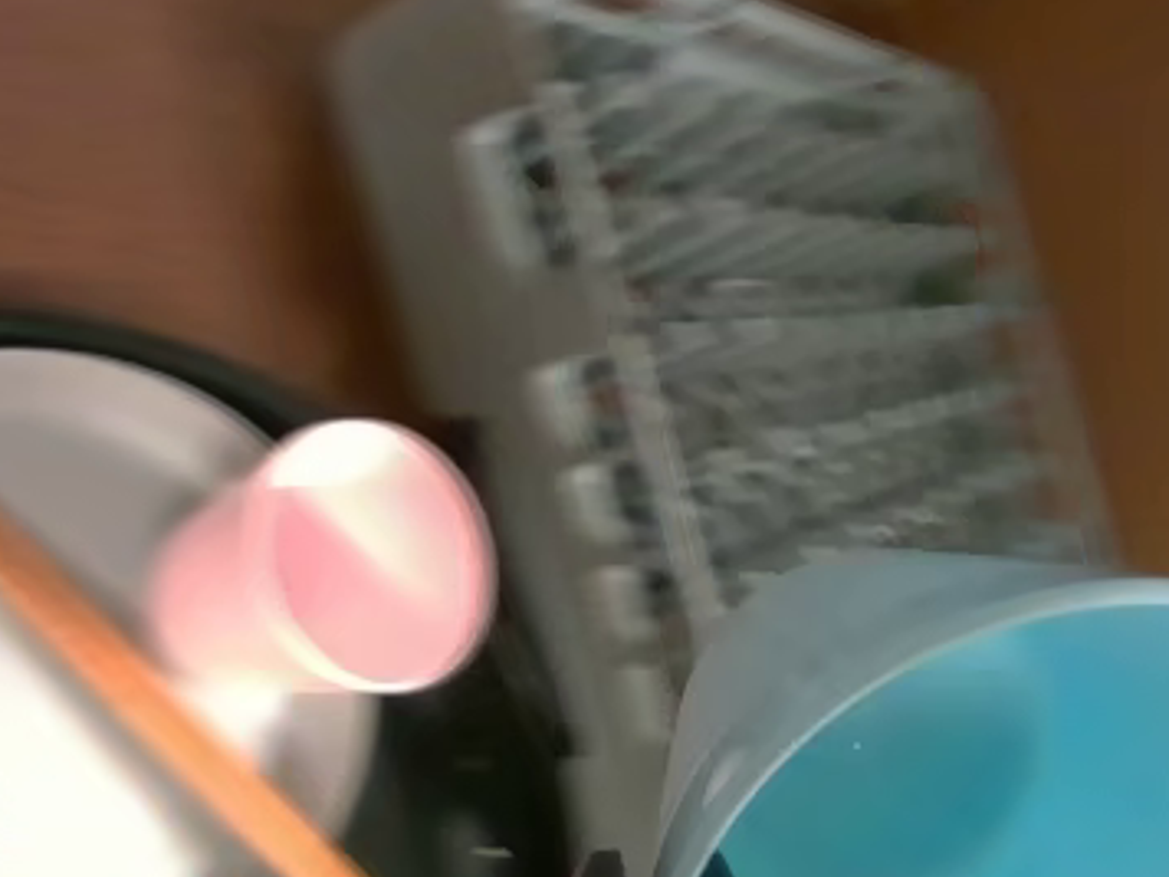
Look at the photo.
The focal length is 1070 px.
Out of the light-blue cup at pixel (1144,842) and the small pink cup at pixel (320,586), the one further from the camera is the small pink cup.
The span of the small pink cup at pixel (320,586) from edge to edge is 9.8 cm.
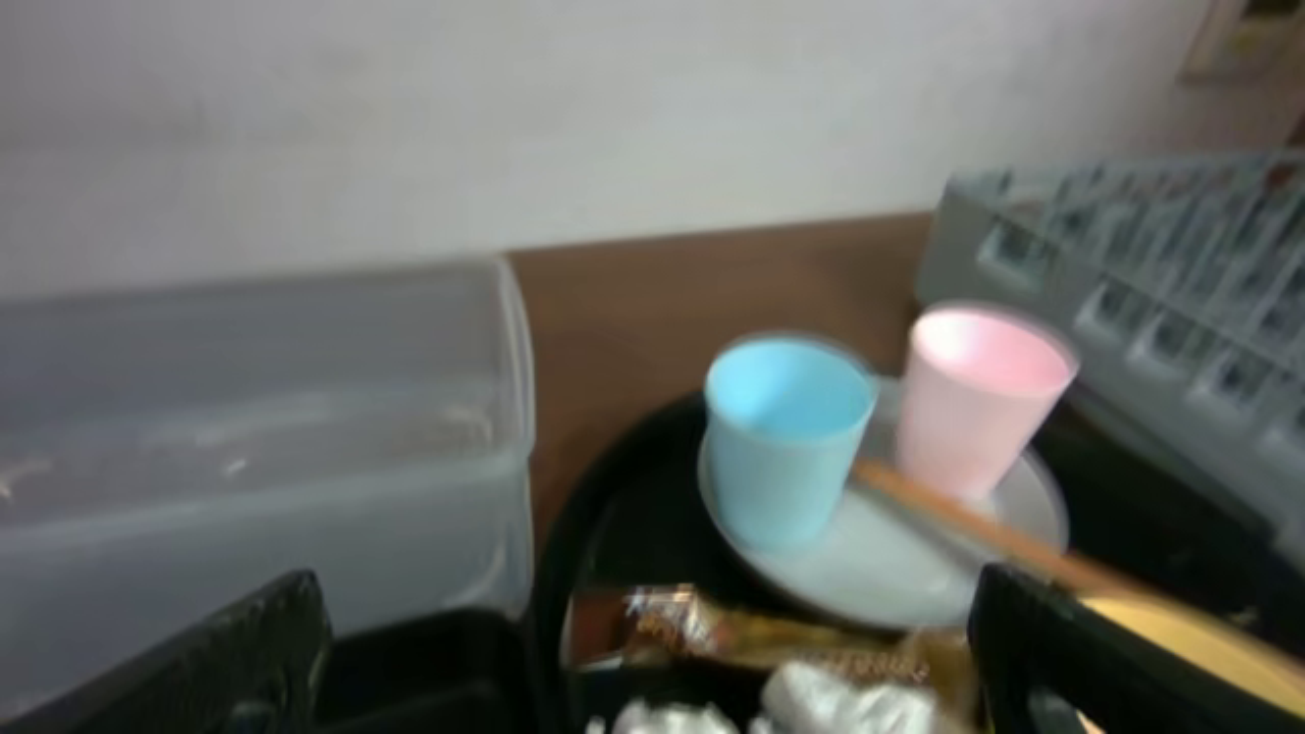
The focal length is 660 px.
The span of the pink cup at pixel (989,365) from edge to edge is 7.1 cm.
